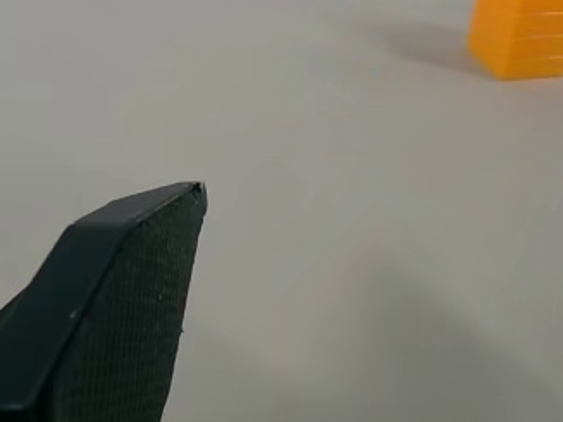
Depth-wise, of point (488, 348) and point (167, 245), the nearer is point (167, 245).
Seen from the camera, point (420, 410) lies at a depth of 122mm.
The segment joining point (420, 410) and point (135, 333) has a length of 65mm.
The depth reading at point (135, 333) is 78mm.
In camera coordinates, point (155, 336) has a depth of 84mm.
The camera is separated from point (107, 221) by 80mm.
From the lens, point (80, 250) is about 75mm away.
